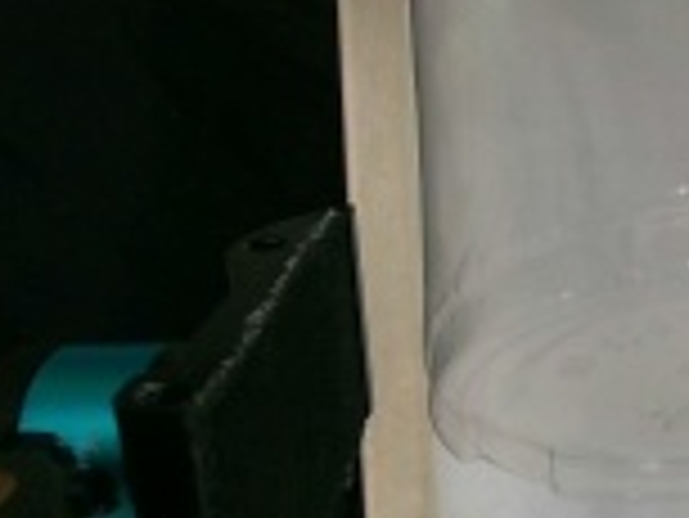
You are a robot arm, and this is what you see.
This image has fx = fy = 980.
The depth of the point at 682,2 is 0.097 meters.
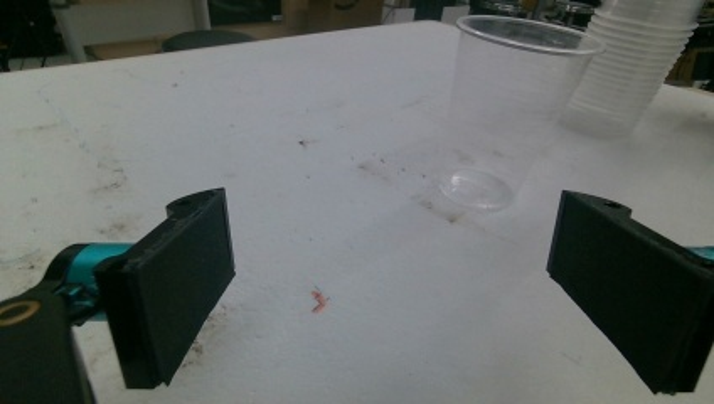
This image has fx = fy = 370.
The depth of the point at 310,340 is 0.141 meters.
